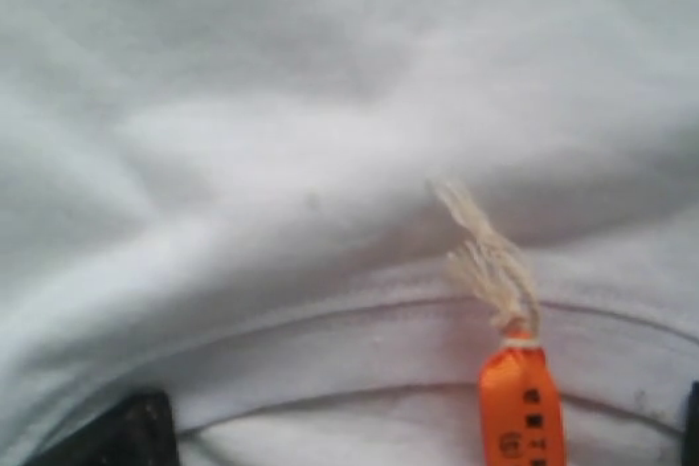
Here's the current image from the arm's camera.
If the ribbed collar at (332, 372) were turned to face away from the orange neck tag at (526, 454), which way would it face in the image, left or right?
left
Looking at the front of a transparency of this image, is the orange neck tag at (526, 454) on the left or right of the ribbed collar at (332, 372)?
right
